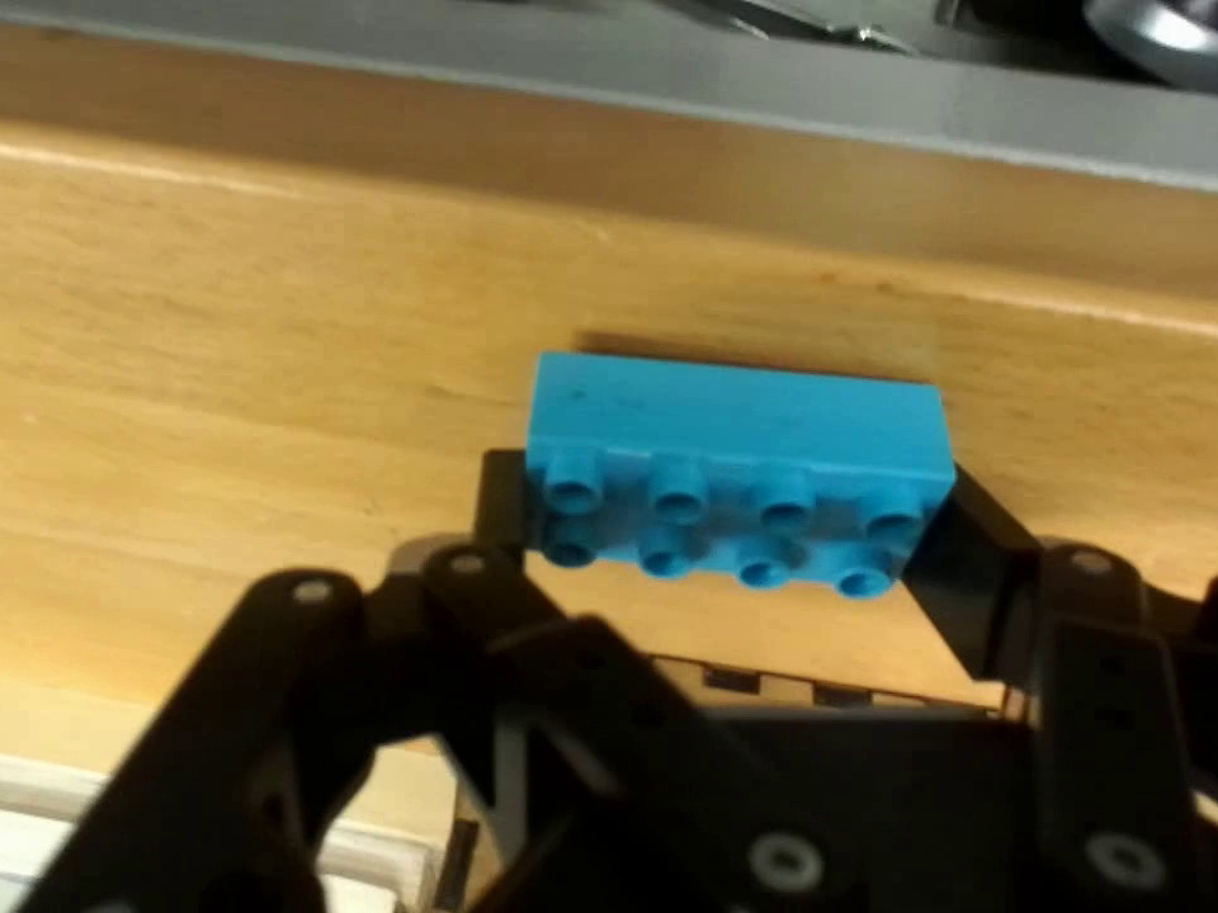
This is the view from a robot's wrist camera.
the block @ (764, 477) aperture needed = 3.4 cm.
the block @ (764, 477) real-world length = 6.3 cm.
